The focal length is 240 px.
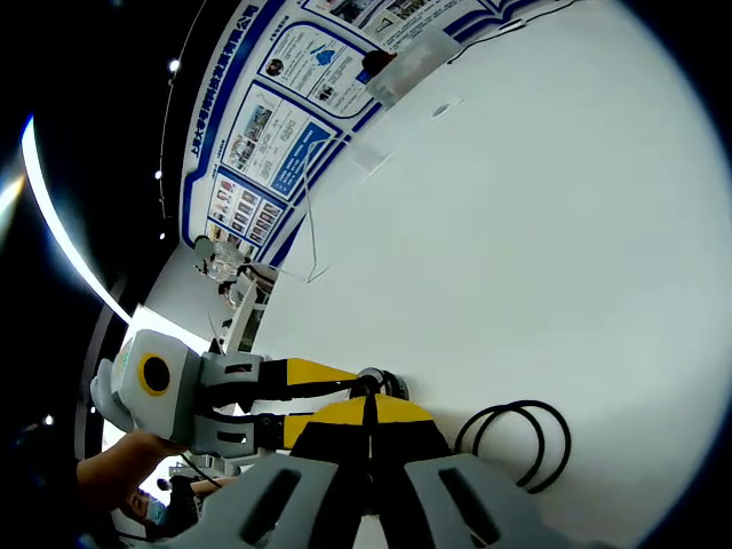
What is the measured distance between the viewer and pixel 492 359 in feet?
0.345

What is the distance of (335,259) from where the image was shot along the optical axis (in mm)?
371

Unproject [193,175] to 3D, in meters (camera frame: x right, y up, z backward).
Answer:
(-2.316, 1.410, -2.311)

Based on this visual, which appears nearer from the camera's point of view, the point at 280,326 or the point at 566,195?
the point at 566,195

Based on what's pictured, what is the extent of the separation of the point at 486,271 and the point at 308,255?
464 millimetres

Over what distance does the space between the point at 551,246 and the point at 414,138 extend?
350mm

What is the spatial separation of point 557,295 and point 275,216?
10.607 feet

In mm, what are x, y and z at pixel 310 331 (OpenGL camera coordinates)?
(-82, -65, -316)

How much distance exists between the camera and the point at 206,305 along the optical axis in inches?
137.35

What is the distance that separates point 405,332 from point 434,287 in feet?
0.122

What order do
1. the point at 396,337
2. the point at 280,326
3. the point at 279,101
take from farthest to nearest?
the point at 279,101
the point at 280,326
the point at 396,337

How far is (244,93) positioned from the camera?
152.9 cm

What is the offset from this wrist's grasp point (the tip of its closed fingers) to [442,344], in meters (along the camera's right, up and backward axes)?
(0.038, 0.025, -0.011)

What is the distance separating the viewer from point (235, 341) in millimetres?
1674

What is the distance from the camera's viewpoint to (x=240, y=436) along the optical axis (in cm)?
11.4

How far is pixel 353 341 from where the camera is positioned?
217mm

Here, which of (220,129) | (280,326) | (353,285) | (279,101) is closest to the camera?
(353,285)

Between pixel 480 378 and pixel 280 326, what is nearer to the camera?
pixel 480 378

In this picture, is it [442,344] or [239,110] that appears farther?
[239,110]

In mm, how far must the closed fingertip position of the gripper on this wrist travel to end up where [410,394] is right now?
24

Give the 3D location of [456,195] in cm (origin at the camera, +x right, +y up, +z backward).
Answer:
(7.5, 7.7, -19.3)

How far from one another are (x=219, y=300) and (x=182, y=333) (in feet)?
3.026

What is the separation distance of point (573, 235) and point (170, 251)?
194.83 inches

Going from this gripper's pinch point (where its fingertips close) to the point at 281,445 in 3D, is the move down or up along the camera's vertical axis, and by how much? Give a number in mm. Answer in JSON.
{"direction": "down", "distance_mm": 34}

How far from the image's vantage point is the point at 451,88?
358mm

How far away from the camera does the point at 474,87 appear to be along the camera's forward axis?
10.83 inches

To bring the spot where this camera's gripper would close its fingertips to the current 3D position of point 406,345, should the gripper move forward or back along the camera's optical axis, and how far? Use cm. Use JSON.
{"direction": "forward", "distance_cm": 3.5}
